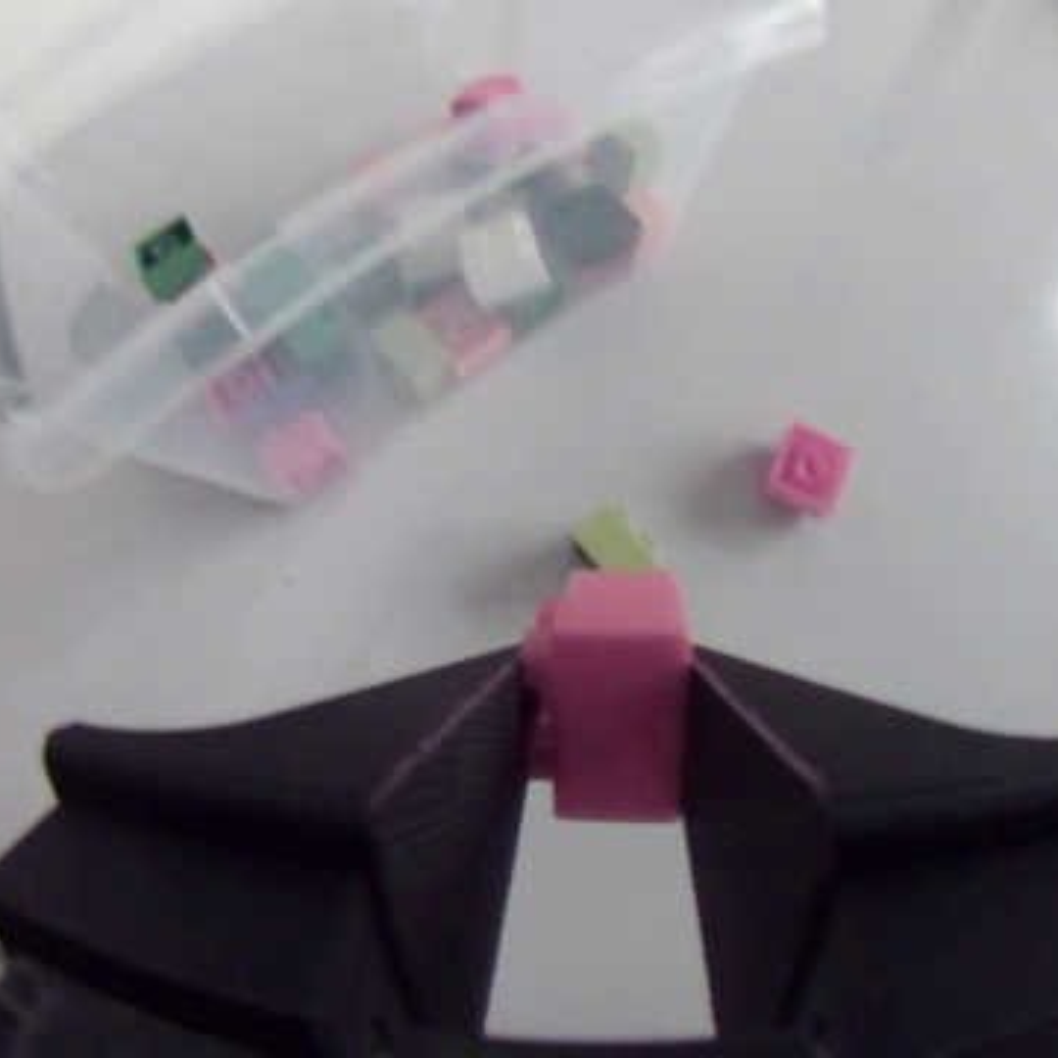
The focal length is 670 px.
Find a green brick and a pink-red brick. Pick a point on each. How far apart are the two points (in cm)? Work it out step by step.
Green brick: at (615, 542), depth ≈ 25.9 cm
Pink-red brick: at (615, 706), depth ≈ 10.2 cm
Offset across the image ≈ 1.2 cm
Depth offset = 25.9 − 10.2 = 15.7 cm
Straight-line distance = √(offset across the image² + depth offset²) = √(1.2² + 15.7²) = 15.7 cm
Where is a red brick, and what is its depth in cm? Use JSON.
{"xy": [806, 468], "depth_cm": 28.9}
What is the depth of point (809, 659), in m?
0.282
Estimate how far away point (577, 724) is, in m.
0.103
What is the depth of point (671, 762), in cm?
10.3
